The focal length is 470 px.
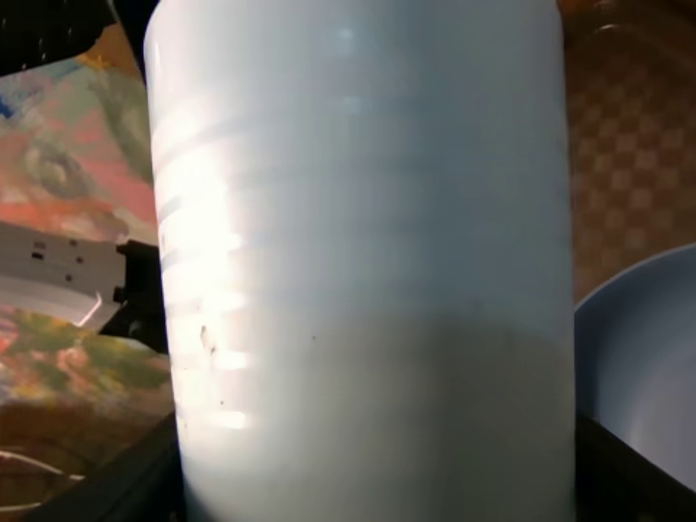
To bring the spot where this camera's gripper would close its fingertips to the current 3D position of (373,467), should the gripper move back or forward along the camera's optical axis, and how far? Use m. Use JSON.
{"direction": "back", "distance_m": 0.037}

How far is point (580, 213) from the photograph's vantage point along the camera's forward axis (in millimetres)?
300

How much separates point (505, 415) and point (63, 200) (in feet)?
3.584

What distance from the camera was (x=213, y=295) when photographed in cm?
6.4

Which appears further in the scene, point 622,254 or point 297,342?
point 622,254

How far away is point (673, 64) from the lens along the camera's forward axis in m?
0.282

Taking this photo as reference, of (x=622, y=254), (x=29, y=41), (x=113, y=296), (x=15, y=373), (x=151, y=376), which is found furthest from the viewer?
(x=151, y=376)

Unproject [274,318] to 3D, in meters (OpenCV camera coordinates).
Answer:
(-0.009, 0.007, 0.059)

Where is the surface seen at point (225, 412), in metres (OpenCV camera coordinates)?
(-0.016, 0.020, 0.063)

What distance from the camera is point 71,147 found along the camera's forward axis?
2.949 ft

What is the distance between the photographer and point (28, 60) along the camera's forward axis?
22.0cm

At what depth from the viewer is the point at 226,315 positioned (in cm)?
6.3

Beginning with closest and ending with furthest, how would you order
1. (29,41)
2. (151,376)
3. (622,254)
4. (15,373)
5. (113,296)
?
(29,41) < (622,254) < (113,296) < (15,373) < (151,376)

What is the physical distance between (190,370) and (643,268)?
0.747 ft

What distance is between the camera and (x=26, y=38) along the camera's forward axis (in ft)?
0.693

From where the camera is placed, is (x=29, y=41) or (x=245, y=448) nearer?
(x=245, y=448)

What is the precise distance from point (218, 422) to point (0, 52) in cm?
23.4

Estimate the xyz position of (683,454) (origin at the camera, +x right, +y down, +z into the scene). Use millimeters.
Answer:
(168, 97, 229)

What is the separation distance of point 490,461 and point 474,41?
0.054 metres

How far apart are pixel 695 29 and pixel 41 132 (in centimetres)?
97.7

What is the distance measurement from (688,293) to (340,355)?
241 mm

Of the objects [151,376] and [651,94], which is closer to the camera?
[651,94]

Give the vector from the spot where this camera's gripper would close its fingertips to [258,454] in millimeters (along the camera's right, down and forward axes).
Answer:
(-14, -9, -34)

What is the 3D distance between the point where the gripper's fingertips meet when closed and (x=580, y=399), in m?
0.213

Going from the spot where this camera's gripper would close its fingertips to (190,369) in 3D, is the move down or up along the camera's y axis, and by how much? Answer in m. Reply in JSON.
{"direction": "up", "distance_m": 0.019}

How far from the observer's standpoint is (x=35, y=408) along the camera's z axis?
1382mm

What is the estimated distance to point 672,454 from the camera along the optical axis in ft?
0.763
